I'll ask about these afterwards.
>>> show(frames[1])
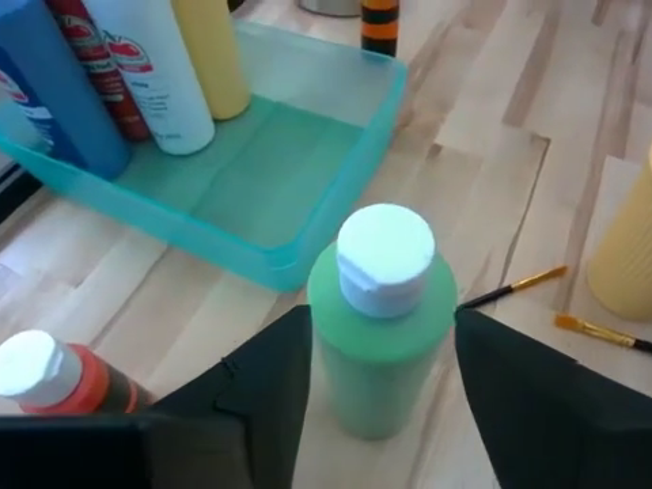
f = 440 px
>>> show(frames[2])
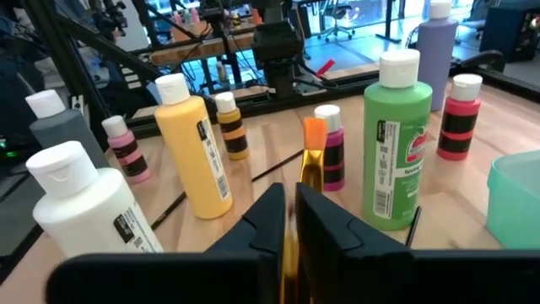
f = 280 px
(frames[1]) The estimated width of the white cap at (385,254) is 2.5 cm.
